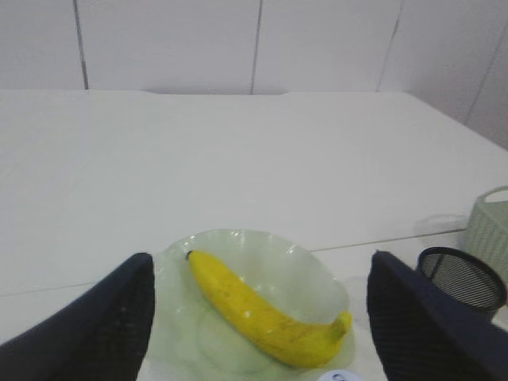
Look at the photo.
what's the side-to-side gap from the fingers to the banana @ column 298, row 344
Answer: 39mm to the right
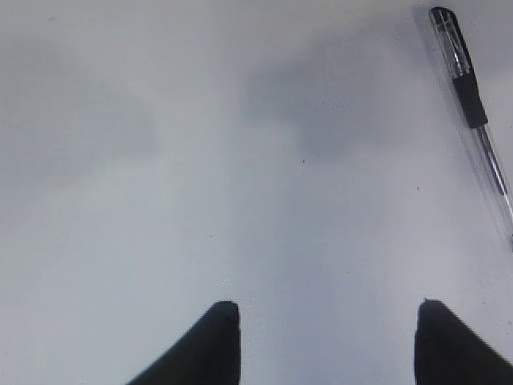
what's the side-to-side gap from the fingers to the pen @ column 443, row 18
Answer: 62mm to the right
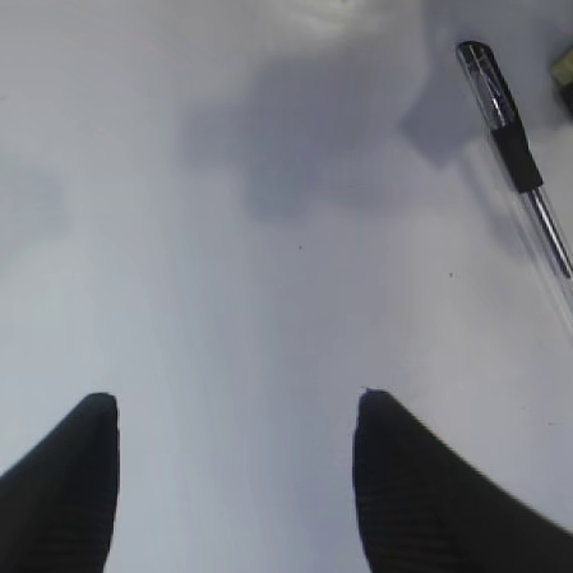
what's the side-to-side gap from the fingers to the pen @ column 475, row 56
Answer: 100mm to the right
